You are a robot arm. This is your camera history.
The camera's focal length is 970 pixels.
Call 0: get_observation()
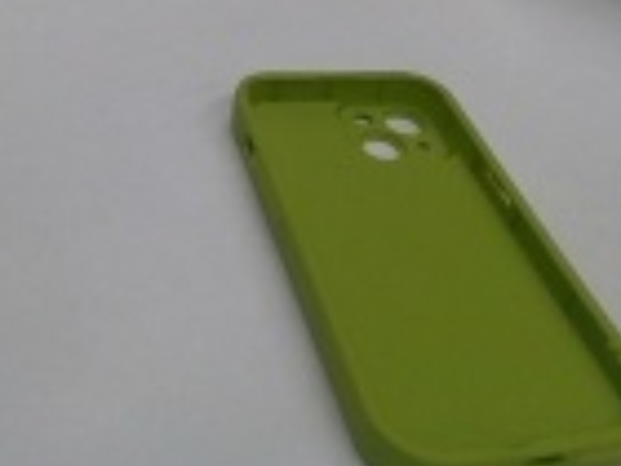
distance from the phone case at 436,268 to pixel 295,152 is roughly 6.0 cm
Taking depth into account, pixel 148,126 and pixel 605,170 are 15.4 cm apart.
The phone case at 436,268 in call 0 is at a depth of 27.6 cm.
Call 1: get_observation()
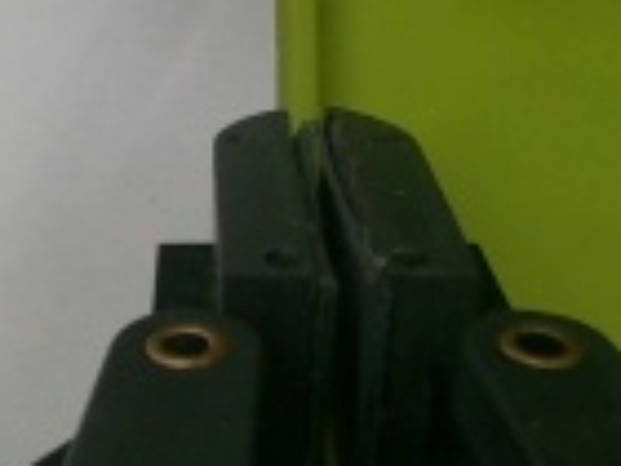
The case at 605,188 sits 10.7 cm from the camera.
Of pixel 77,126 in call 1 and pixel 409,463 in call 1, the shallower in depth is pixel 409,463 in call 1.
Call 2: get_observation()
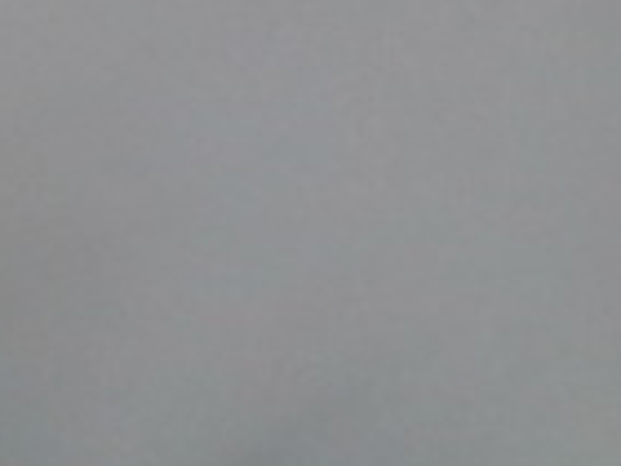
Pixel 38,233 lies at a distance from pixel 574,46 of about 18.4 cm.
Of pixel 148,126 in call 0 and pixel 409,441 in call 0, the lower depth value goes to pixel 409,441 in call 0.
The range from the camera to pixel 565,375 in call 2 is 21.8 cm.
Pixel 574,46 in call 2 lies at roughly 31.3 cm from the camera.
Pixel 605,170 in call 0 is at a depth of 33.6 cm.
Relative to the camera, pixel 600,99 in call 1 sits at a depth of 11.4 cm.
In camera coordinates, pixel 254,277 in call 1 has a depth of 7.7 cm.
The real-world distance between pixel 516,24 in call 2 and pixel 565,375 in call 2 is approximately 14.1 cm.
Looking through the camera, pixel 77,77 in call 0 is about 31.7 cm away.
